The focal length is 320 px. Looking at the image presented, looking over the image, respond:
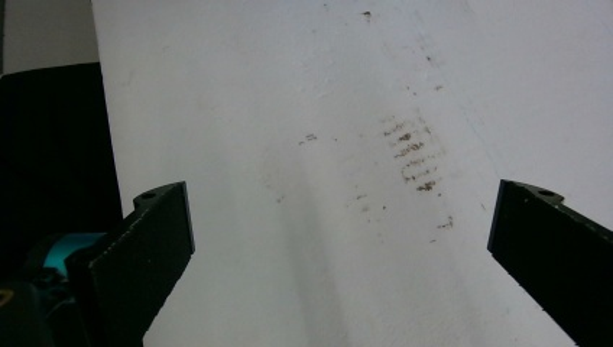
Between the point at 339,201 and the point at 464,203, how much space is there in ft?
0.331

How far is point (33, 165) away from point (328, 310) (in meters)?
0.313

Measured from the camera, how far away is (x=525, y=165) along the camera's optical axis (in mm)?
261

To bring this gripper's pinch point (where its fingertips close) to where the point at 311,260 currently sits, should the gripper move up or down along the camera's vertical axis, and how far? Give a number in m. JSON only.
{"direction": "down", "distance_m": 0.059}

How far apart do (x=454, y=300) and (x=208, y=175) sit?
0.210 meters

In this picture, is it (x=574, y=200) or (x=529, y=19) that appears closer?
(x=574, y=200)

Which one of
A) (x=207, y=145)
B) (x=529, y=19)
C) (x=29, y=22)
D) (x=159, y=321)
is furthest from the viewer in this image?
(x=29, y=22)

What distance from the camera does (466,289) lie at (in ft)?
0.759

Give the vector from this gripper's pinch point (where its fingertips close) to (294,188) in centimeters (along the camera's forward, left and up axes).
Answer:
(13.9, 1.8, -0.6)

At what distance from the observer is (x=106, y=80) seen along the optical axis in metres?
0.278

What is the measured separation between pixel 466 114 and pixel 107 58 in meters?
0.326

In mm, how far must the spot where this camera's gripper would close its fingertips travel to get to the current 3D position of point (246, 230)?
145

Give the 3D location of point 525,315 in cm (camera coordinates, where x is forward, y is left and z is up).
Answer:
(22.7, -16.0, -10.4)

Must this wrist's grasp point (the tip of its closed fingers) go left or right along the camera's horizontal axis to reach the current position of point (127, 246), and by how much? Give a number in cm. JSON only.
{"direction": "left", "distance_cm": 4.7}

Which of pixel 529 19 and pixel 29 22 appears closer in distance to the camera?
pixel 529 19

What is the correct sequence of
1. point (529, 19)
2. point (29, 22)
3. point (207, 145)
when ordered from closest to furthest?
point (207, 145), point (529, 19), point (29, 22)

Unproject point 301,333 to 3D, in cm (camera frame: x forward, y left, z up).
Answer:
(22.2, 0.3, -11.4)

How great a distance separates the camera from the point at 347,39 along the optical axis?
0.963ft

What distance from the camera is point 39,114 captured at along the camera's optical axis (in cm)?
32.9

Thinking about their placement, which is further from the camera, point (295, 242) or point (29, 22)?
point (29, 22)

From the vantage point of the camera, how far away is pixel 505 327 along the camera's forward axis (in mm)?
225

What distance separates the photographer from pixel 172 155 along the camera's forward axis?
258 millimetres

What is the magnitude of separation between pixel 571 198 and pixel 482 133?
8.6cm

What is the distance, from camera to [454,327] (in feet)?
0.736

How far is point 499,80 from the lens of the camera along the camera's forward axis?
28.3 centimetres

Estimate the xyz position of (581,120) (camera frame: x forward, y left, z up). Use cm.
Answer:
(27.4, -24.2, 4.6)

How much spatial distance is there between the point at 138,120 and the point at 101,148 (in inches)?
3.32
